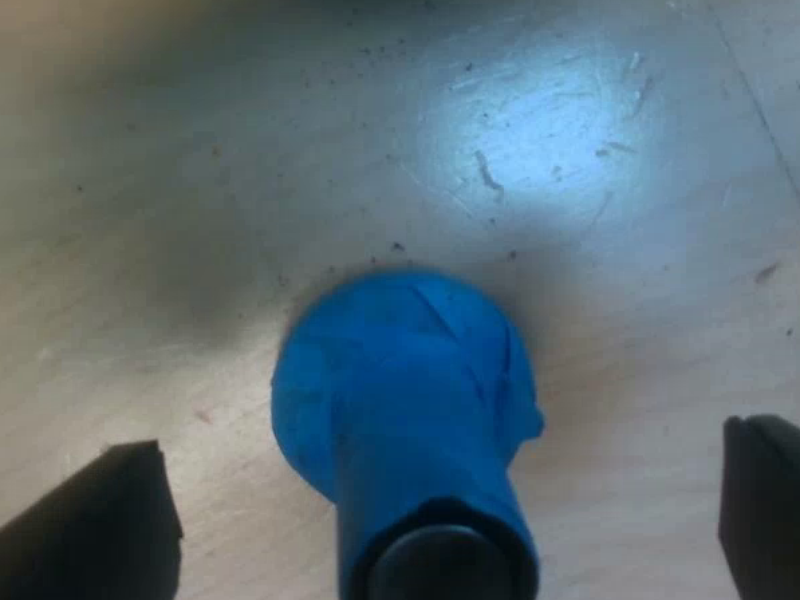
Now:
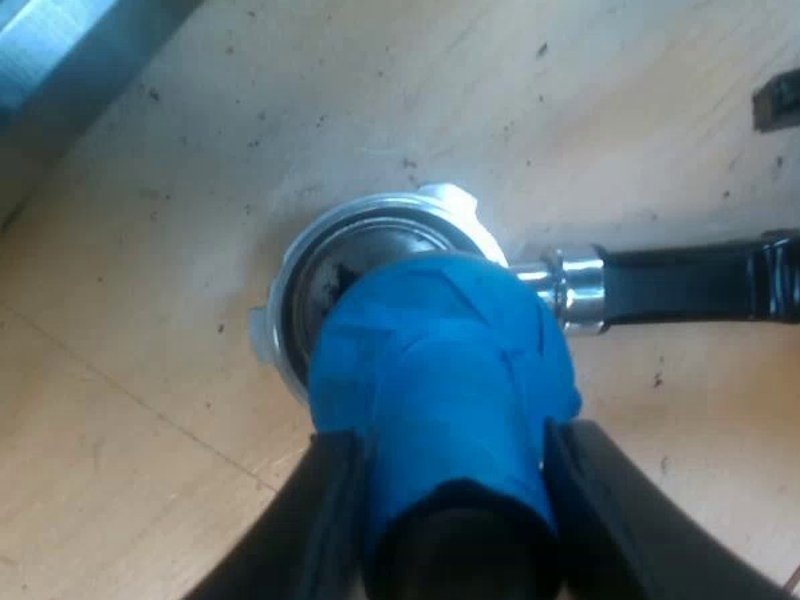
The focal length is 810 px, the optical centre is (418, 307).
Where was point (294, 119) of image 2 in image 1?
out of view
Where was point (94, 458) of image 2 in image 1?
[650, 92]
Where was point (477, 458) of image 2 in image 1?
moved
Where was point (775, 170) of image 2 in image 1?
out of view
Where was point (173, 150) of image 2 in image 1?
out of view
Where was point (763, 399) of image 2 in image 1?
out of view
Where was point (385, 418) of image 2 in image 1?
moved
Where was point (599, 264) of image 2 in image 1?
out of view
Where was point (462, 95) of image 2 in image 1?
out of view
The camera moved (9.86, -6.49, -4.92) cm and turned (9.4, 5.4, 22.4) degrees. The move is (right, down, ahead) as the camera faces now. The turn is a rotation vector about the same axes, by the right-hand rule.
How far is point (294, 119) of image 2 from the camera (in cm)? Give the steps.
In image 1: out of view, so can't triangulate
Estimated depth ~ 22.0 cm
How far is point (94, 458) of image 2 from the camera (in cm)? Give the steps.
In image 1: (650, 92)
Lens distortion: small
With the camera's turn undone = (650, 92) rotated by (-9.4, -5.4, -22.4) degrees = (496, 176)
Shift in x = 496 - 94 = 402 px
Pixels from centre = 496 - 418 = 78 px
Depth = (focal length * move right - pixels from centre * move ahead) / shift = (810 * 9.86 - 78 * (-4.92)) / 402 = (7986.6 - (-383.76)) / 402 = 8370.36 / 402 = 20.8 cm
